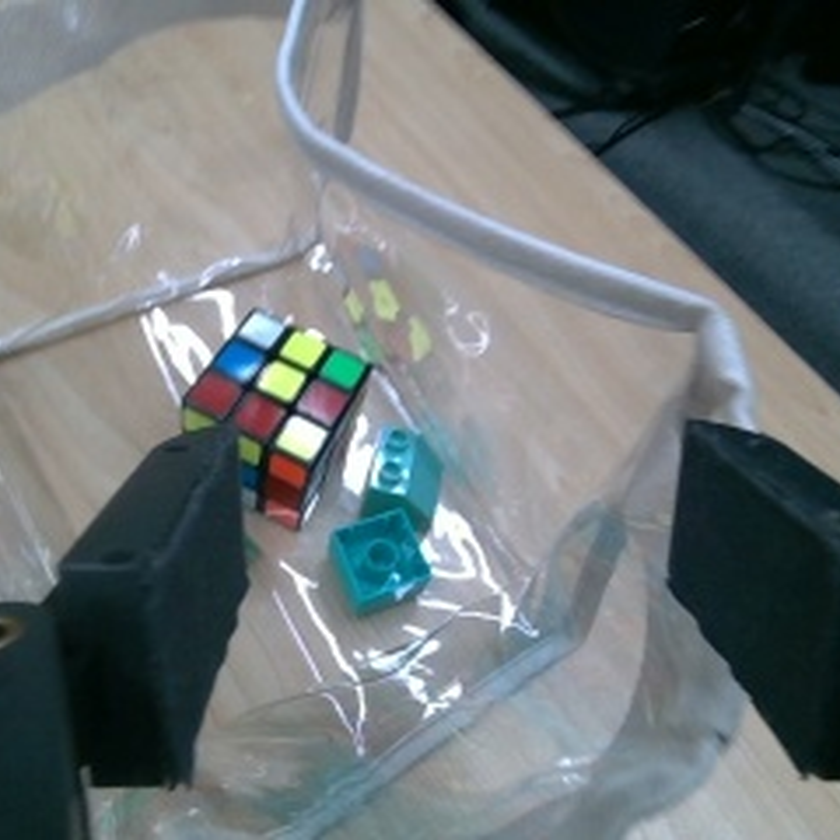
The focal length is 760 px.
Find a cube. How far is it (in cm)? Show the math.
Pixel: (278, 386)
Endpoints: (200, 379), (338, 448)
Apparent size = √((338 − 200)² + (448 − 379)²) = 154 px
Physical size ≈ 5.8 cm
Depth = focal length × physical size ÷ apparent size = 760 × 5.8 ÷ 154 = 28.6 cm
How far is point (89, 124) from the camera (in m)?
0.436
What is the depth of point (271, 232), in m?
0.414
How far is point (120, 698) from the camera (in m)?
0.068
